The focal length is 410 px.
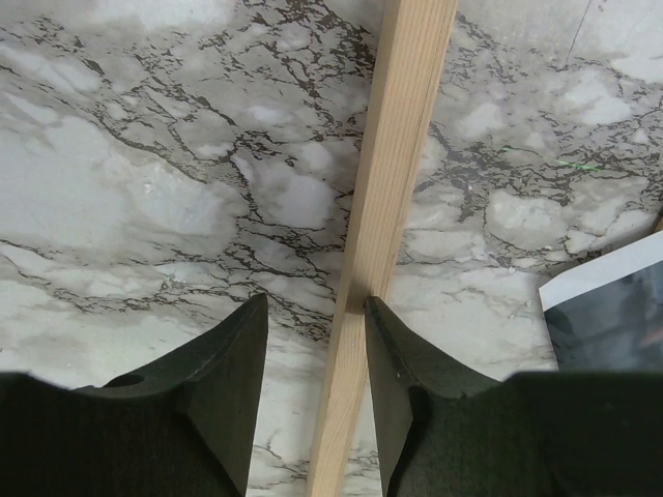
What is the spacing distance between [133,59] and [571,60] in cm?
13.9

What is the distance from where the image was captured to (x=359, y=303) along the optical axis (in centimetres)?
16.1

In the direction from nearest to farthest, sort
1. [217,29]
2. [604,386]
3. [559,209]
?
[604,386]
[217,29]
[559,209]

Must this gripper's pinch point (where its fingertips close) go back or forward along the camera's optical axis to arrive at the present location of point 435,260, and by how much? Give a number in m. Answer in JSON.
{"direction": "forward", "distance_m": 0.020}

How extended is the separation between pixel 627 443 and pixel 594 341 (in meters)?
0.202

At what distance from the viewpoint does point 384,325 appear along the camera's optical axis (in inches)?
4.43

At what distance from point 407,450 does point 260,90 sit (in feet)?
0.358

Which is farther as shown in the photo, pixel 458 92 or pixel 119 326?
pixel 119 326

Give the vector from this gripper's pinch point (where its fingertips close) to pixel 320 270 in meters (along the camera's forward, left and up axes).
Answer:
(0.017, -0.001, 0.012)

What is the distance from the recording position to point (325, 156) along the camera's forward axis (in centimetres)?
14.1

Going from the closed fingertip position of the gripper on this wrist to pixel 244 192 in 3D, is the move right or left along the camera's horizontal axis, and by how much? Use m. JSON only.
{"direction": "left", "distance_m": 0.025}

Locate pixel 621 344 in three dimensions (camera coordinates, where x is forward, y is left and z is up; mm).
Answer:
(204, -145, -46)

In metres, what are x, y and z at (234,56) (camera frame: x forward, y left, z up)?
(0.122, 0.030, 0.059)

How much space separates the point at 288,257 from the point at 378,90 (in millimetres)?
70

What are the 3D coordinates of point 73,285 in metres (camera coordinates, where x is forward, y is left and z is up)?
(0.157, 0.102, -0.012)

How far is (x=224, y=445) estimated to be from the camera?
0.091m

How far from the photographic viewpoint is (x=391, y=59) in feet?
0.397

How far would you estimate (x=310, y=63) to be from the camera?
125 mm

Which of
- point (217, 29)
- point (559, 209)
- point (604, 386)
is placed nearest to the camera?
point (604, 386)

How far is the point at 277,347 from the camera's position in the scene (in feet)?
0.607

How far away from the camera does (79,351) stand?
17.4 cm

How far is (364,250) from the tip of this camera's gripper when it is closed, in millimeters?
27

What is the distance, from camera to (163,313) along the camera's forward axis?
16.8 cm

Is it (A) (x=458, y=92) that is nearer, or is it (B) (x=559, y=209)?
(A) (x=458, y=92)

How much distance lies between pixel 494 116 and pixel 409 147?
1.28 inches

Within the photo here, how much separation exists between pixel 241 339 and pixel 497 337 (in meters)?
0.138

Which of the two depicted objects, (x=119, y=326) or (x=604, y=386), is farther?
(x=119, y=326)
